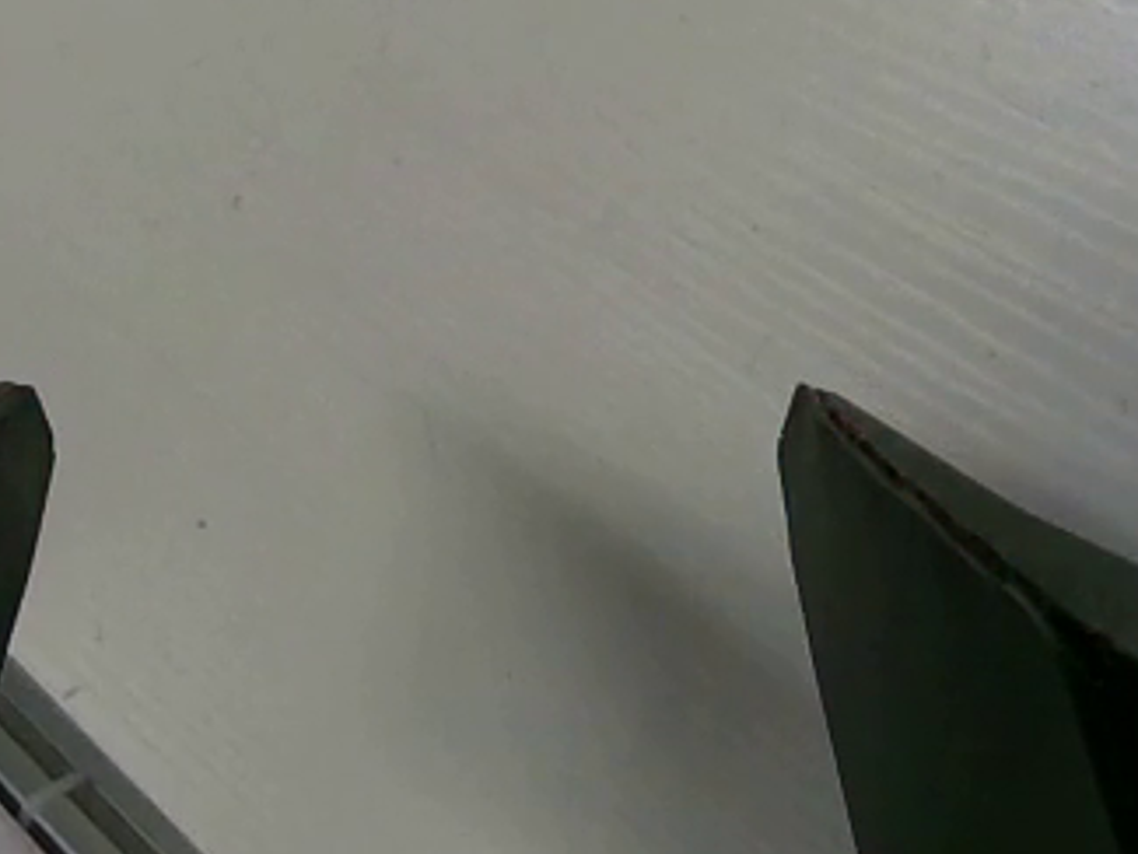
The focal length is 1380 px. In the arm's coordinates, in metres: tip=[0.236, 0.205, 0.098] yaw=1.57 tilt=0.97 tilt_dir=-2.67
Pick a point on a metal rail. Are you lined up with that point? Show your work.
Metal rail: at (103, 813)
Where the gripper would land if it went straight down: (731, 346)
Gap right in the picture ≈ -0.155 m
Gap up in the picture ≈ -0.121 m
Picture right, in the arm's axes = (cos(yaw), sin(yaw)) = (cos(1.57), sin(1.57)) = (0.001, 1.000)
Picture up, in the arm's axes = (-sin(yaw), cos(yaw)) = (-1.000, 0.001)
Move = gap right * picture right + gap up * picture up = -0.155 * (0.001, 1.000) + (-0.121) * (-1.000, 0.001) = (0.121, -0.155) m
Target = tip + move = (0.236, 0.205) + (0.121, -0.155) = (0.357, 0.050) m
Distance to move = sqrt(0.121^2 + (-0.155)^2) = 0.197 m
Lined up (within 0.02 m)? 0.197 >= 0.02, so no
